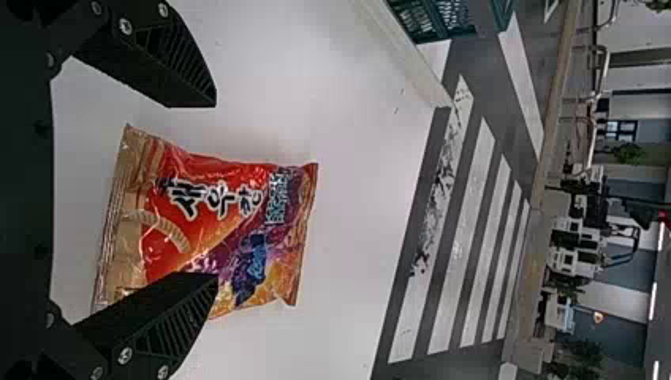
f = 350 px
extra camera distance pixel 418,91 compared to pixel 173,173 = 40 centimetres
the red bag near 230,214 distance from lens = 28 centimetres
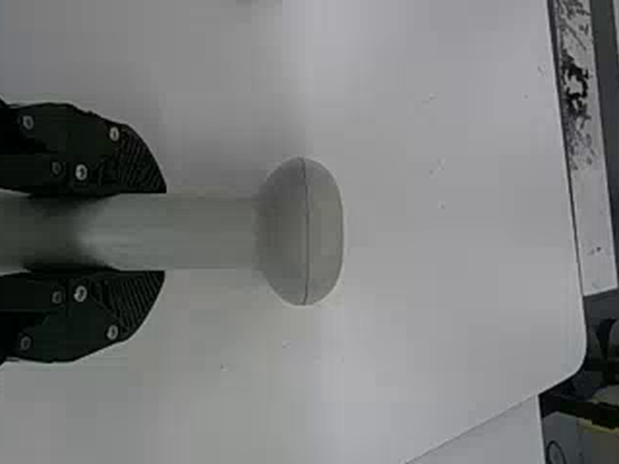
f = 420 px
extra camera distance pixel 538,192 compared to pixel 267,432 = 19 centimetres
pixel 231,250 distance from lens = 19 centimetres
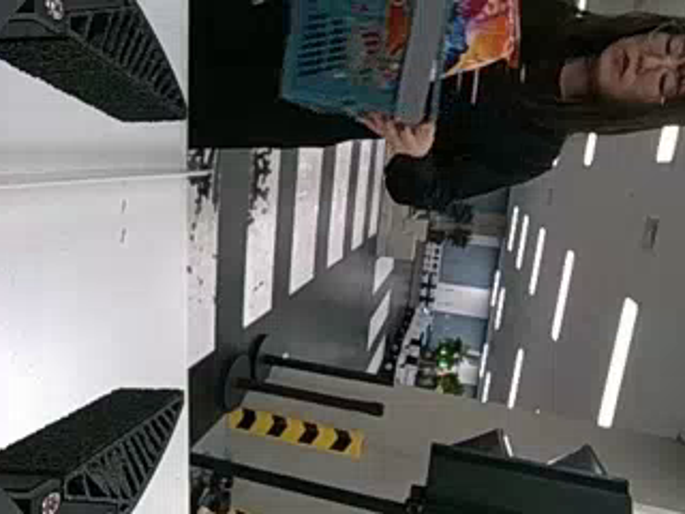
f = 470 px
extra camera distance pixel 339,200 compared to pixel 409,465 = 197 centimetres
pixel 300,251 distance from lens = 356 centimetres
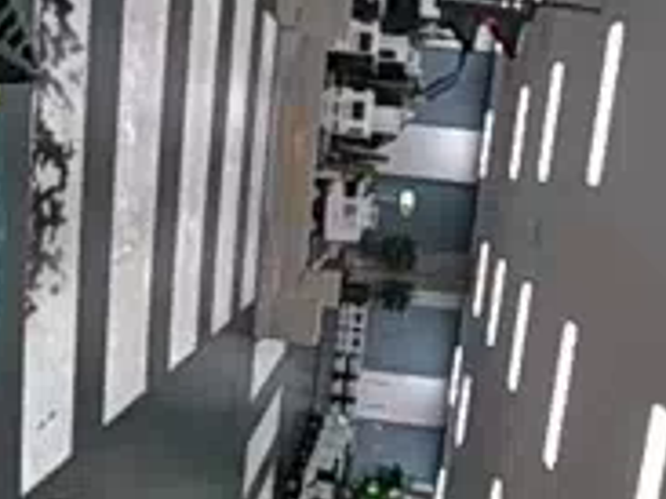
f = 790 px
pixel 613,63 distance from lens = 624 centimetres
